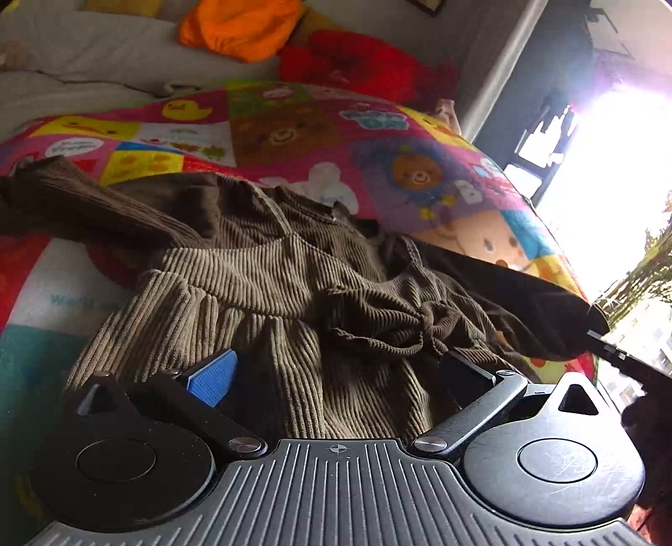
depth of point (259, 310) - 167 mm.
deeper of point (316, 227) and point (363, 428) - Point (316, 227).
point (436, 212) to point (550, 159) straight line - 2711 mm.
